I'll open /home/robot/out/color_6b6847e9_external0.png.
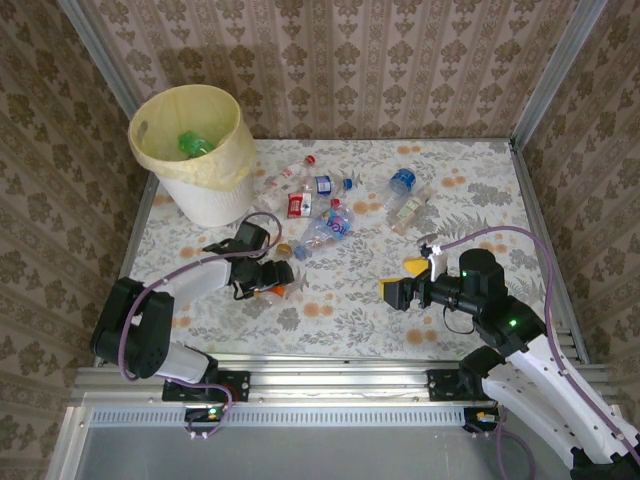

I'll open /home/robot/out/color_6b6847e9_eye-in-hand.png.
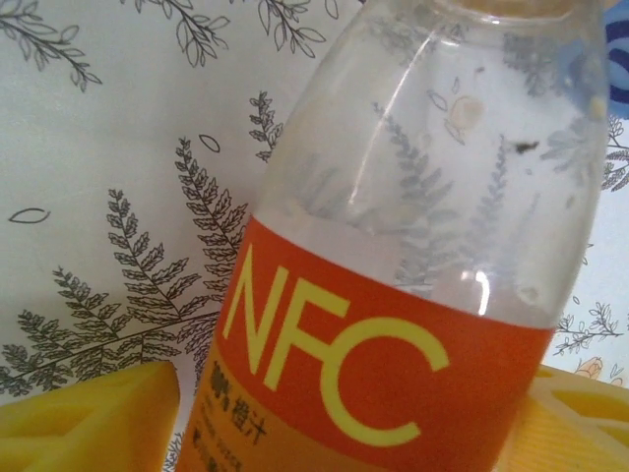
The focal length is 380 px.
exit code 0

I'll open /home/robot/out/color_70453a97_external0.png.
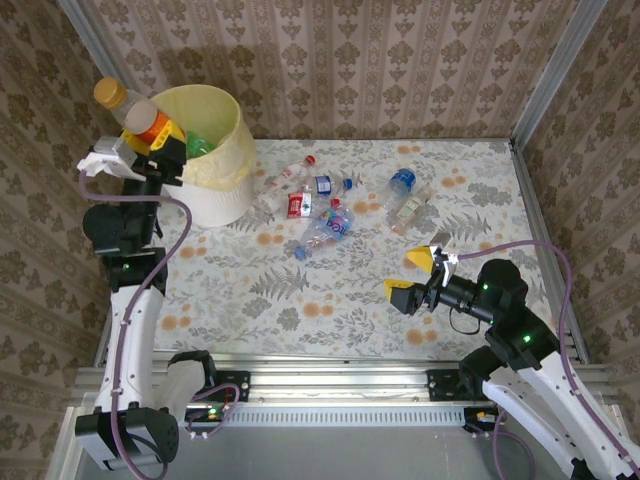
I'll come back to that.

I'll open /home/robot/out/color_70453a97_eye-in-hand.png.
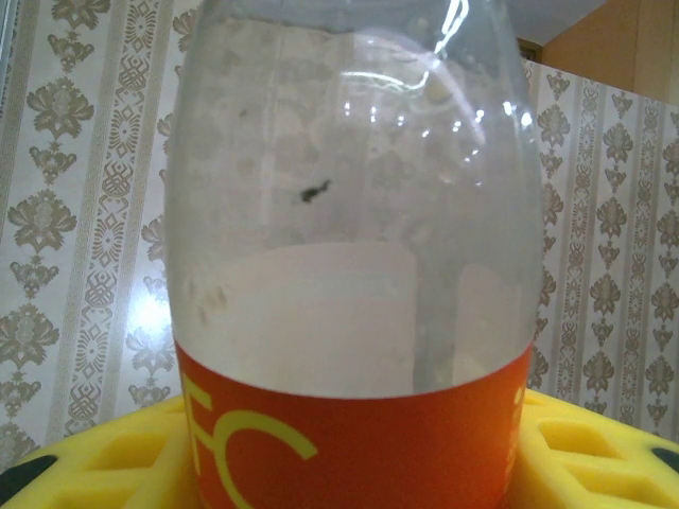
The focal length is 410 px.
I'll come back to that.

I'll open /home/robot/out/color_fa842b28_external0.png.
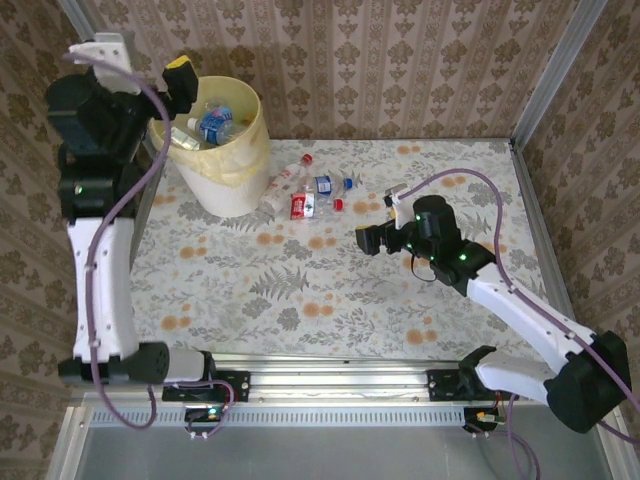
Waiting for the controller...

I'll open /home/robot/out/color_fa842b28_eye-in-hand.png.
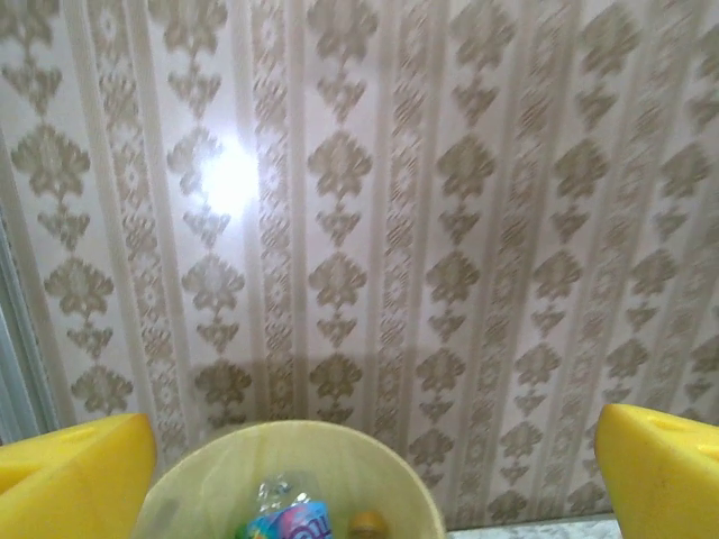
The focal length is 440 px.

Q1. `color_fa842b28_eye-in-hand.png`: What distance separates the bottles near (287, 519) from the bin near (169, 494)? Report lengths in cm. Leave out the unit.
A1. 11.6

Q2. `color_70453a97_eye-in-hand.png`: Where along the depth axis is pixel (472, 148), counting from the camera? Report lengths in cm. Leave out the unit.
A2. 6.1

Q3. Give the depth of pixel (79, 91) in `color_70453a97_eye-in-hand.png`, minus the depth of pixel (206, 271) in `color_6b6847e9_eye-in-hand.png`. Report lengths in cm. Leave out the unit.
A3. 40.1

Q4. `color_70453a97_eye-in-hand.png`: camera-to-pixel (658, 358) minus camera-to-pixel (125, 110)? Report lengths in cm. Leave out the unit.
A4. 23.3

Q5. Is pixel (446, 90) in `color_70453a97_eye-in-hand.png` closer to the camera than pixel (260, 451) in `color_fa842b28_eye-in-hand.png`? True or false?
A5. True.

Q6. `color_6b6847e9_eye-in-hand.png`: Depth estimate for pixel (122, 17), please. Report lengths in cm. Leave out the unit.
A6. 7.3

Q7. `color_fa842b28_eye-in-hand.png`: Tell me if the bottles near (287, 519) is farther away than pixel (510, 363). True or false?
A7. False.

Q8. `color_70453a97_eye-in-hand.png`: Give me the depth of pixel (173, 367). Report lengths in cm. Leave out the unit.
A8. 51.8

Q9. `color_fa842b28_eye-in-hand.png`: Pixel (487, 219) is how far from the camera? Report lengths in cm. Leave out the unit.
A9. 51.6

